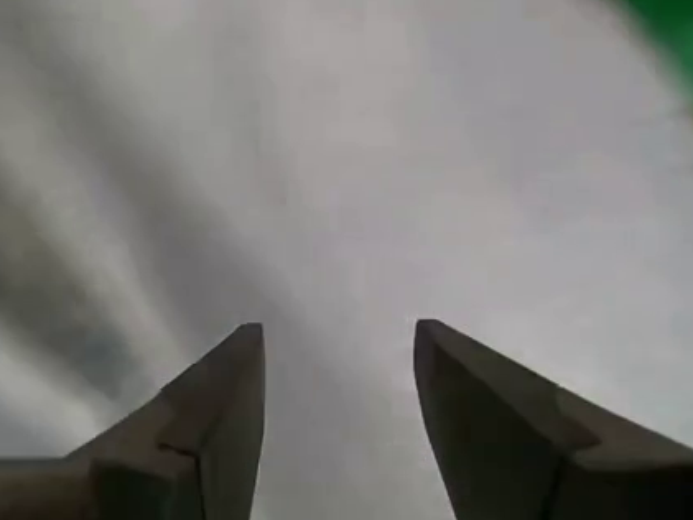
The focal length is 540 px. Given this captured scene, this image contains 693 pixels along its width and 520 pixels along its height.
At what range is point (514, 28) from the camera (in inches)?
9.32

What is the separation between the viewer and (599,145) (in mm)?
239

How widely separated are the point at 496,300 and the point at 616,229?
0.193ft

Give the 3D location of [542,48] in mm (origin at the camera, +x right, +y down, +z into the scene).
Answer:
(82, -90, 238)

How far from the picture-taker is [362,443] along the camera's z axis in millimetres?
228

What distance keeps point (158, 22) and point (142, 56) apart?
1.6 cm

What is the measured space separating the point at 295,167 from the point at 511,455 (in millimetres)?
174

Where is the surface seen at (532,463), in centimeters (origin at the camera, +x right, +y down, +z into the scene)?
(2.3, 2.5, 6.8)

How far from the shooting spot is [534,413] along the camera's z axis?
73mm

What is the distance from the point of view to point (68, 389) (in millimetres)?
206

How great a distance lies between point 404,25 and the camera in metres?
0.23

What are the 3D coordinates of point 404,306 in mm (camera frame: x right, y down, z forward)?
(24, 20, 232)

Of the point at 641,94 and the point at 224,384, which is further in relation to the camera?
the point at 641,94

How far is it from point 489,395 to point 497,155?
17.5 cm

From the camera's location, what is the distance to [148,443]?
5.9 centimetres

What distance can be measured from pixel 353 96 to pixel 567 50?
0.09 meters

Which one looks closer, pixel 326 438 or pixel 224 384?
pixel 224 384

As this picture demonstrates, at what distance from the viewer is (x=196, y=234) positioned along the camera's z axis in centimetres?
22.0

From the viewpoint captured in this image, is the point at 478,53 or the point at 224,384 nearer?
the point at 224,384

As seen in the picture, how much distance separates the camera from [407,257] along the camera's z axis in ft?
0.76

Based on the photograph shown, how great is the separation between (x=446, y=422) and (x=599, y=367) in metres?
0.17
